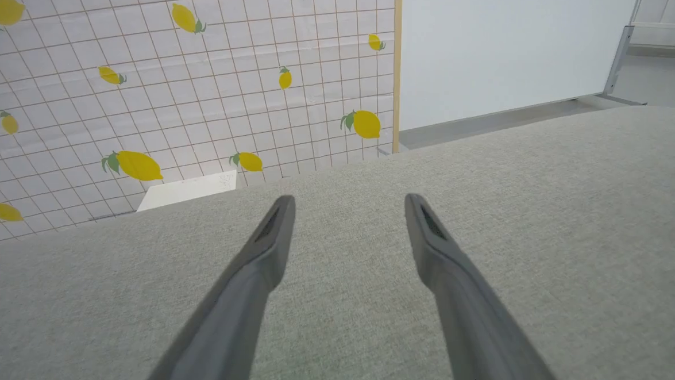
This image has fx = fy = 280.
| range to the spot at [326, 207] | 8.8 inches |
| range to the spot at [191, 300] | 6.2 inches |
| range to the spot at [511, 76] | 41.9 inches |
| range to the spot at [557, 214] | 7.4 inches |
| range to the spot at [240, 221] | 8.6 inches |
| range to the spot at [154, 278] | 6.8 inches |
